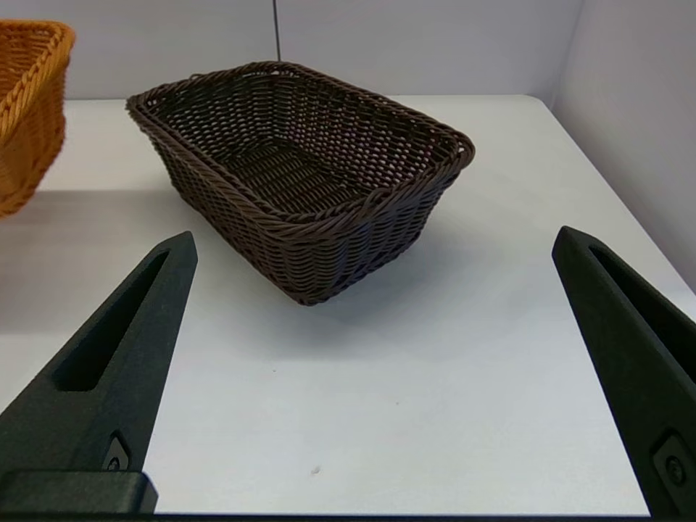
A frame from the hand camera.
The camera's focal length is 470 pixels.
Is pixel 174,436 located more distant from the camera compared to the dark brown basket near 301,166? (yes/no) no
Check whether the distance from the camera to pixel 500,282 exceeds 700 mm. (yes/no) no
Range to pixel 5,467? Pixel 5,467 sits 6.2 cm from the camera.
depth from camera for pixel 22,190 Pixel 22,190 appears at a camera distance of 34.6 cm.
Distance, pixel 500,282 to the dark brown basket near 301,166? The Euclidean distance from pixel 500,282 to the dark brown basket near 301,166 measures 25.5 cm.
